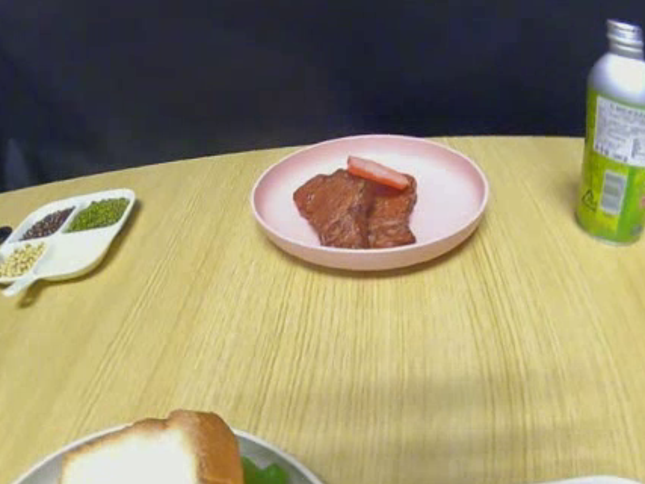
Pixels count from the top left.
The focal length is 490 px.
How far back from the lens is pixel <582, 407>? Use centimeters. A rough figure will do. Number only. 24
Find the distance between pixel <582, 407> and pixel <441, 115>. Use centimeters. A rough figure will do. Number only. 48
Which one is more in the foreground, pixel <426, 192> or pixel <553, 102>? pixel <426, 192>
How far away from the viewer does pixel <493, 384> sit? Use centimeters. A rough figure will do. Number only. 27
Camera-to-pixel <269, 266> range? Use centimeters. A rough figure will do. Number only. 39
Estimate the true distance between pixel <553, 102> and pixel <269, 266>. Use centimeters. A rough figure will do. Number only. 46
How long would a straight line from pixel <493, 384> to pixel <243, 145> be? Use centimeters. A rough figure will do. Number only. 57
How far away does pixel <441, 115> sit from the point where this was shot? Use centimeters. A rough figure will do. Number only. 62
